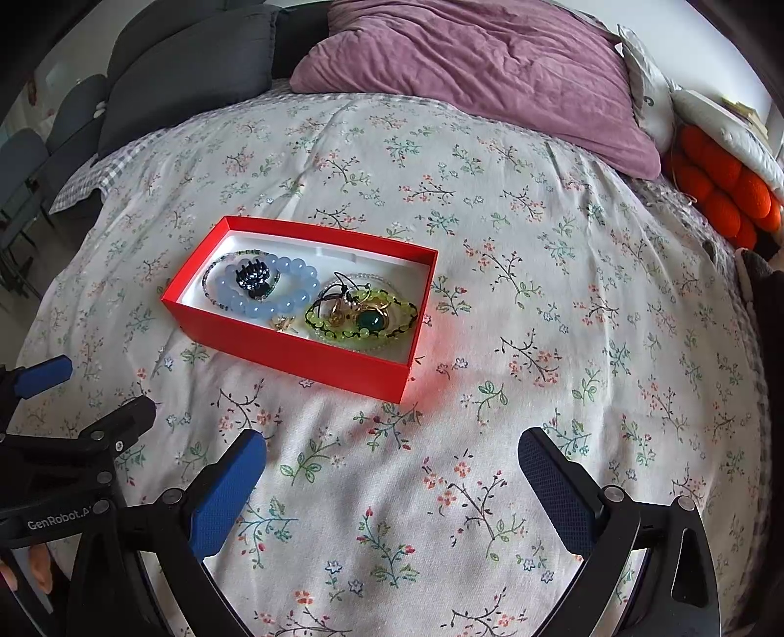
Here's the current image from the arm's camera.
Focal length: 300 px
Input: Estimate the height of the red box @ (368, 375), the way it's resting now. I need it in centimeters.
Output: 4.7 cm
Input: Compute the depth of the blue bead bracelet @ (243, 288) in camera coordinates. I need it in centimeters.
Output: 18.8 cm
